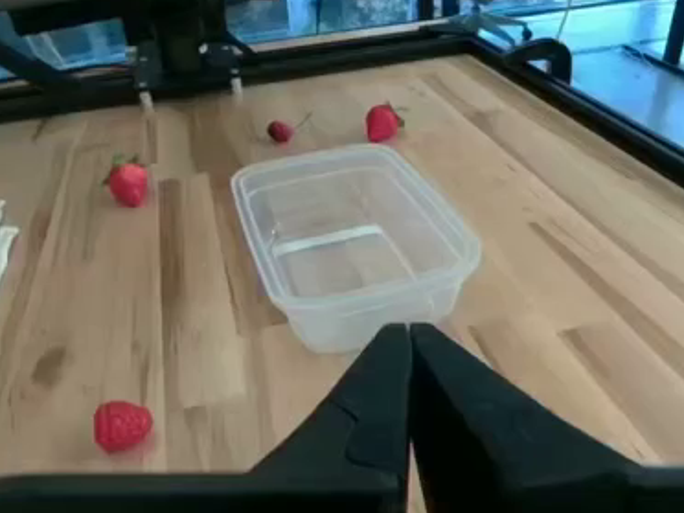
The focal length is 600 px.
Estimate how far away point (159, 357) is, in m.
0.35
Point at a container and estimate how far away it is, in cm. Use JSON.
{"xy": [364, 245], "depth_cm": 43.7}
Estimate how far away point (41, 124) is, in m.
0.68
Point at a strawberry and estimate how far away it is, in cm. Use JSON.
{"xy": [122, 420], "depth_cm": 29.2}
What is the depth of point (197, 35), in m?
0.70
